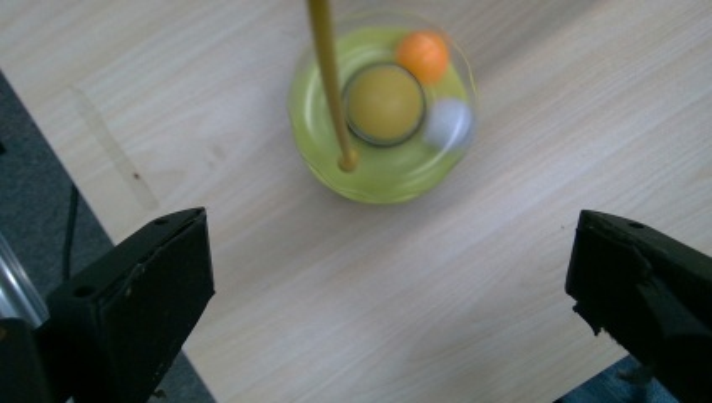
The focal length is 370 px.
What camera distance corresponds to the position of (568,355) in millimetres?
218

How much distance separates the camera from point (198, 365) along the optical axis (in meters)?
0.221

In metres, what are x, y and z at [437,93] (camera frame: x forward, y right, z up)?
(0.161, 0.036, 0.048)

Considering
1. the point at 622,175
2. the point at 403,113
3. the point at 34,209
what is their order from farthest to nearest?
1. the point at 34,209
2. the point at 622,175
3. the point at 403,113

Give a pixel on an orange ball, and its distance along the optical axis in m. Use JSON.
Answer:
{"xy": [422, 56], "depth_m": 0.153}

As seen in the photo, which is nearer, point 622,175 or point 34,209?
point 622,175

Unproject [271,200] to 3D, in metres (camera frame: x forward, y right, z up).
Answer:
(0.218, -0.051, 0.001)

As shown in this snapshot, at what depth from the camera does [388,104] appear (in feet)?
0.503

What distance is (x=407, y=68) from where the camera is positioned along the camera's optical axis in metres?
0.158

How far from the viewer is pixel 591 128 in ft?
0.706

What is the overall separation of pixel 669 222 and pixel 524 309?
0.101 metres

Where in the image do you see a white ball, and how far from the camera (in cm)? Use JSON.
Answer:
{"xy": [449, 125], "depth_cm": 16.3}

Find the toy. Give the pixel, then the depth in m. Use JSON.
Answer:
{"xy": [382, 113], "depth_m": 0.154}

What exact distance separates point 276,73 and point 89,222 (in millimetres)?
873

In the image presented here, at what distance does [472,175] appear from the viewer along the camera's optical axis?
0.216 metres

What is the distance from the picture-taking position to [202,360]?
221 mm

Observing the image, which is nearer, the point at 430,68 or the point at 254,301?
the point at 430,68

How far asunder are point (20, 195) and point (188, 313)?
108.3 centimetres

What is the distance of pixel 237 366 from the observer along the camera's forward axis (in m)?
0.220

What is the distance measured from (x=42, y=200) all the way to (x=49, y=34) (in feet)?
2.792
